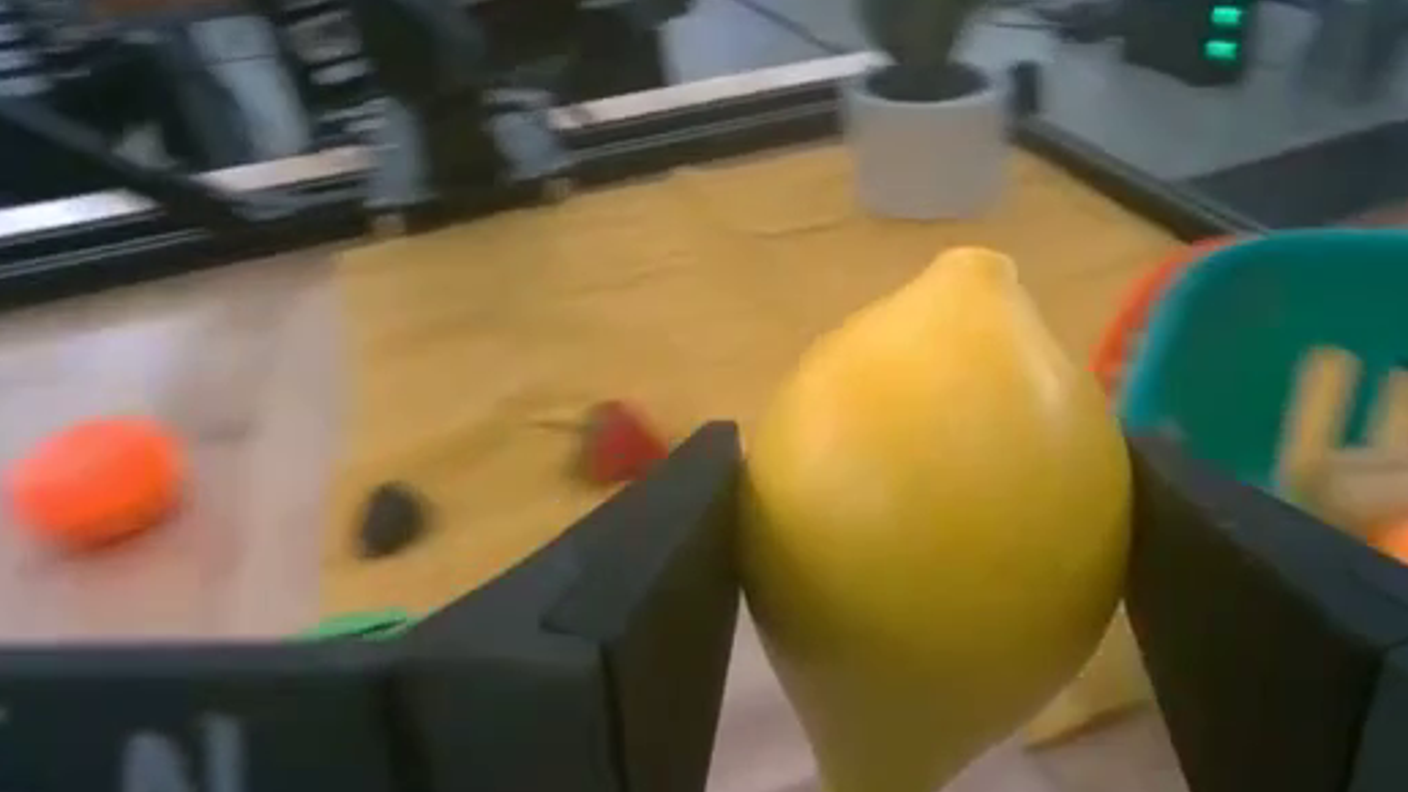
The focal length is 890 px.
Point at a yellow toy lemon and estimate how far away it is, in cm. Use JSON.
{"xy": [931, 531], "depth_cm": 8.4}
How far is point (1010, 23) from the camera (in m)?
3.986
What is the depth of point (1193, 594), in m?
0.080
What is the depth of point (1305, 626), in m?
0.064
